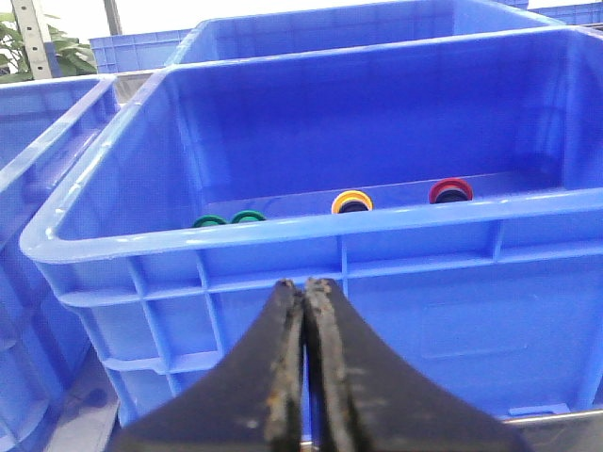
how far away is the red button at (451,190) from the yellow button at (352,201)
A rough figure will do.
Close to 9 centimeters.

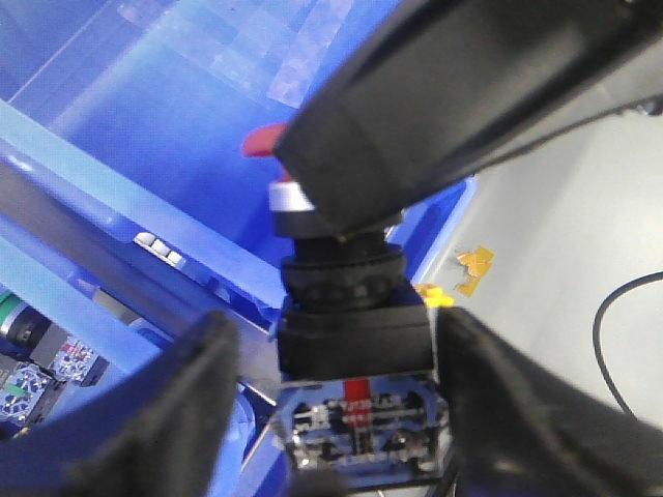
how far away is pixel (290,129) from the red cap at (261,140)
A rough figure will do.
Close to 3 centimeters.

